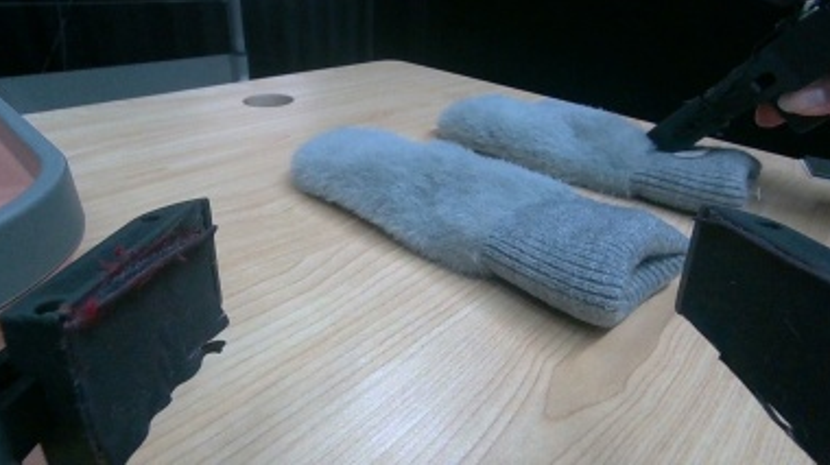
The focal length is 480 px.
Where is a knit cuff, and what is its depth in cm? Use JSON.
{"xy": [588, 252], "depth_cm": 18.7}
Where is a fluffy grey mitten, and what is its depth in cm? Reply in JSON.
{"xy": [479, 212], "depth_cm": 23.0}
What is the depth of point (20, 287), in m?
0.094
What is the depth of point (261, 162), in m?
0.336
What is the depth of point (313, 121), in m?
0.424
